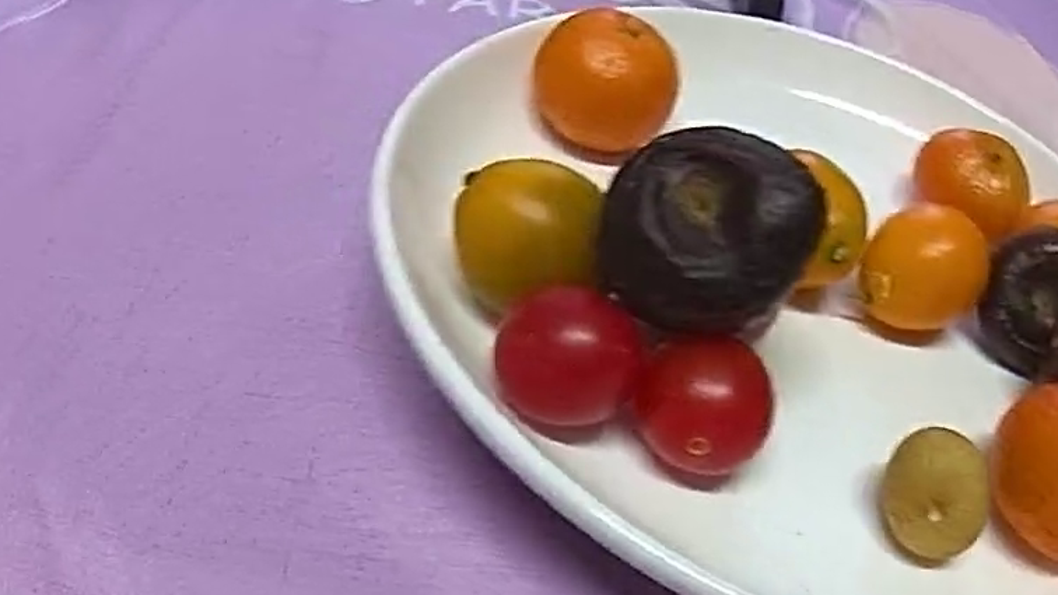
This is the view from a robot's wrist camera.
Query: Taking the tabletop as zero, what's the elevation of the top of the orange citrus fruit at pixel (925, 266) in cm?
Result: 3.7
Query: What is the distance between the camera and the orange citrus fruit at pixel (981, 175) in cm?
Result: 24.1
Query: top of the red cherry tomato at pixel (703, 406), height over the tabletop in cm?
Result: 3.3
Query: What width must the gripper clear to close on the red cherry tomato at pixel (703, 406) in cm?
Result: 2.9
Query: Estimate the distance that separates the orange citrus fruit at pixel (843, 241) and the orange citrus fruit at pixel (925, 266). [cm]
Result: 2.5
